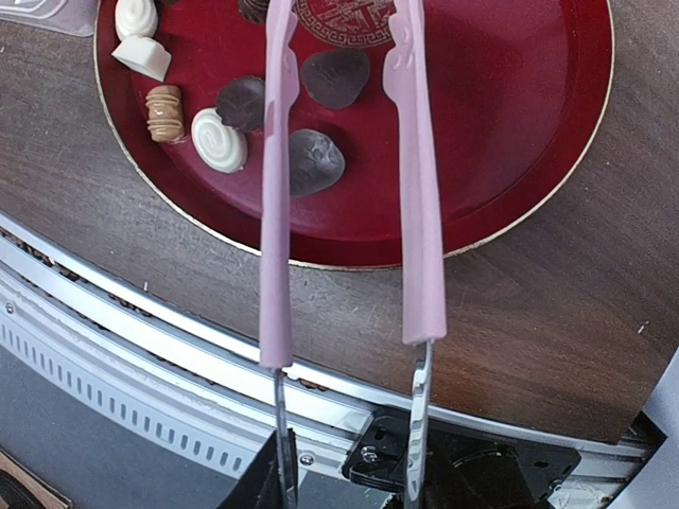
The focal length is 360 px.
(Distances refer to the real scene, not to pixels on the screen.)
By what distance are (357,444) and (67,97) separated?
31.5 cm

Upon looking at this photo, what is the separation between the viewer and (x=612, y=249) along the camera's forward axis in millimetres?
198

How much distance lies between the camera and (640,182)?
7.35 inches

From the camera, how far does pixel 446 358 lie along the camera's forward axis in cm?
21.6

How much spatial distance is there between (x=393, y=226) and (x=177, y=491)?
0.293 meters

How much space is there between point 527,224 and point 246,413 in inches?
8.74

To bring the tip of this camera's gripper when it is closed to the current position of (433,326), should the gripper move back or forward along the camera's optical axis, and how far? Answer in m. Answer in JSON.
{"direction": "back", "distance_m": 0.021}

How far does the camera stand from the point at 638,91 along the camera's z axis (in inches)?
6.77

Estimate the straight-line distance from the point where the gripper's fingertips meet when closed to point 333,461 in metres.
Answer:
0.173

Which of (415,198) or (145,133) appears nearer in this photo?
(415,198)

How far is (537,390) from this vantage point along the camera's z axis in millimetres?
222

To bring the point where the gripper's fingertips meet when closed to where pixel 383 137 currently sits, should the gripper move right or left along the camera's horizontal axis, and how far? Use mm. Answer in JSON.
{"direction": "right", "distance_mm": 19}

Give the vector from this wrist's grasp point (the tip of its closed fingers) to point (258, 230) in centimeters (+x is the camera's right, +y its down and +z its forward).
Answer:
(-4.7, -6.6, 9.4)

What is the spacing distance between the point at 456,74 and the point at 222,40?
0.132m

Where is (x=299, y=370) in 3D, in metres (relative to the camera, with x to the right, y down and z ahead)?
(-0.029, 0.075, 0.220)

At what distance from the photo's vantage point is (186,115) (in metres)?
0.181

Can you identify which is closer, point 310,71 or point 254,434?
point 310,71

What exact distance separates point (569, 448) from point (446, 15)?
13.29 inches

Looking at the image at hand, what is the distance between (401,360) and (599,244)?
0.153 meters

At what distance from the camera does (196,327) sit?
0.215m

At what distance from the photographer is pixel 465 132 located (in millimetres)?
183

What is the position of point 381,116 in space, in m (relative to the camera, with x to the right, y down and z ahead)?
(0.019, -0.072, 0.182)

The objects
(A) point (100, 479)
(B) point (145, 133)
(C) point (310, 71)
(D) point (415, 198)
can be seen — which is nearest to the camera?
(D) point (415, 198)

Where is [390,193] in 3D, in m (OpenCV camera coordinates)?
(0.025, -0.031, 0.191)

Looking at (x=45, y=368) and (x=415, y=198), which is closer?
(x=415, y=198)

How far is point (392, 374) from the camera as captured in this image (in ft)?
0.720

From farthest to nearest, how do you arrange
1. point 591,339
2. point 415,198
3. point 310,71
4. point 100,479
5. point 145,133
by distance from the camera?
point 100,479
point 591,339
point 145,133
point 310,71
point 415,198
